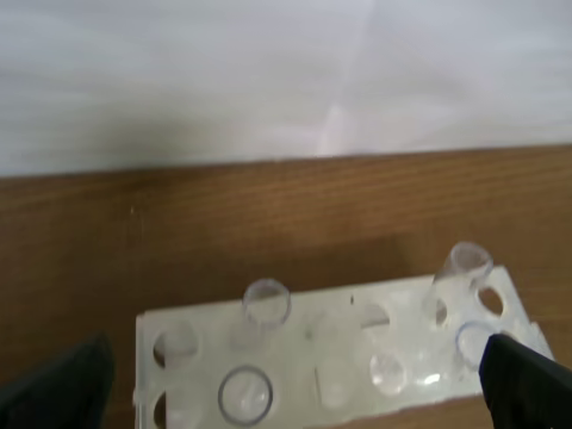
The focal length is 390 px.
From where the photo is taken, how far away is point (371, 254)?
0.291 m

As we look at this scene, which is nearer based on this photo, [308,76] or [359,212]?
[308,76]

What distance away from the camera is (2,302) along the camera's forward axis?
0.241 m

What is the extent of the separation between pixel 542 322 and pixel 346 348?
0.661 feet

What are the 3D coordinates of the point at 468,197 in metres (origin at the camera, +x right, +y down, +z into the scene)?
(0.159, -0.015, 0.331)

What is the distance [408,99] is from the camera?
28.8 cm

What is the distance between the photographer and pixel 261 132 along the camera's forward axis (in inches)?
11.45

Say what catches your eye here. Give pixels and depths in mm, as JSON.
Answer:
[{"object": "white perforated rack", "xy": [327, 346], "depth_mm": 167}]

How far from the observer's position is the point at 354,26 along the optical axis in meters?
0.229

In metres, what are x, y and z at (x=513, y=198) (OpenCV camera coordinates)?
(0.202, -0.014, 0.337)

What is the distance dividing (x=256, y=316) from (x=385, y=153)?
0.223 metres

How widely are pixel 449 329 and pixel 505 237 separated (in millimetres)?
177

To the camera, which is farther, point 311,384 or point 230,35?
point 230,35

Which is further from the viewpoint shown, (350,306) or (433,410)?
(433,410)

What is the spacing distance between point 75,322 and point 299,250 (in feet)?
0.499

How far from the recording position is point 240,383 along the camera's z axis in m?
0.158

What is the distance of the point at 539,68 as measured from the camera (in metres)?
0.282

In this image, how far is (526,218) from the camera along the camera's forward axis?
32.7 centimetres
